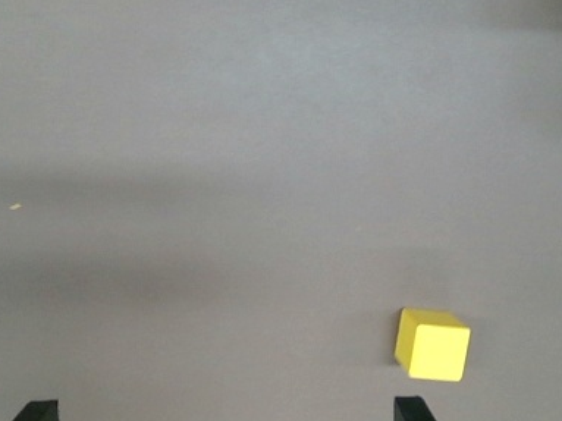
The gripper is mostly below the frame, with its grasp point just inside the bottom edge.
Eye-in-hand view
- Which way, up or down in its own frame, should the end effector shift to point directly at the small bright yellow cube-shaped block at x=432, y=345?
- down
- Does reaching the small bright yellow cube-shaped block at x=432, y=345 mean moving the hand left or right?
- right
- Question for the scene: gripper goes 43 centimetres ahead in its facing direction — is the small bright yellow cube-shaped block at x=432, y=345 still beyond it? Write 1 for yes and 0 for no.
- 0
